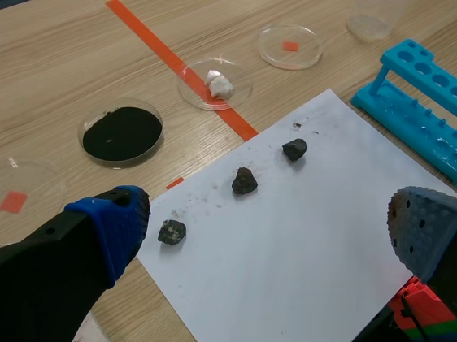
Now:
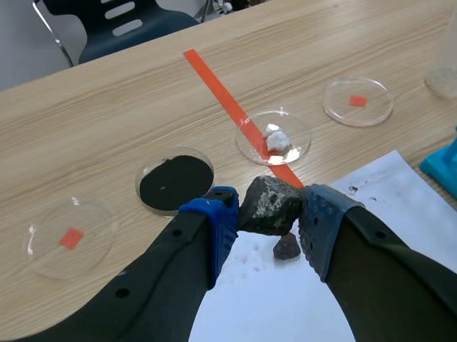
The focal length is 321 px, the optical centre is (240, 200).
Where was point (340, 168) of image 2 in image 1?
[282, 108]
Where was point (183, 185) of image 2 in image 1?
[131, 136]
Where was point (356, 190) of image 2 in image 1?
[300, 126]
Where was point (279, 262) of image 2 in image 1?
[239, 197]
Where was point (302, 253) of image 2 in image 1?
[258, 186]
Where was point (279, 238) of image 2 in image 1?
[236, 173]
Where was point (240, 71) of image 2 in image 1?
[171, 21]
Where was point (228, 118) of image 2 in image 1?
[167, 67]
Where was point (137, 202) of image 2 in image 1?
[84, 157]
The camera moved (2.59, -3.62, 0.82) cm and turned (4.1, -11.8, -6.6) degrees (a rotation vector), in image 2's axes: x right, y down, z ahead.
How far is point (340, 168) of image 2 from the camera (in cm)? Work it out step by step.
Match in image 1: (282, 108)
Lens distortion: small
Corrected for the turn = (282, 108) rotated by (-4.1, 11.8, 6.6) degrees = (360, 138)
Disparity in y = 138 - 168 = -30 px
Pixels from centre = 138 - 200 = -62 px
Depth = (focal length * move down - pixels from centre * move ahead) / disparity = (321 * (-3.62) - (-62) * 0.82) / (-30) = (-1162.02 - (-50.84)) / (-30) = -1111.18 / (-30) = 37.0 cm
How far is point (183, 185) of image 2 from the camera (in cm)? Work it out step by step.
Match in image 1: (131, 136)
Lens distortion: small
Corrected for the turn = (131, 136) rotated by (-4.1, 11.8, 6.6) degrees = (208, 154)
Disparity in y = 154 - 185 = -31 px
Pixels from centre = 154 - 200 = -46 px
Depth = (focal length * move down - pixels from centre * move ahead) / disparity = (321 * (-3.62) - (-46) * 0.82) / (-31) = (-1162.02 - (-37.72)) / (-31) = -1124.3 / (-31) = 36.3 cm
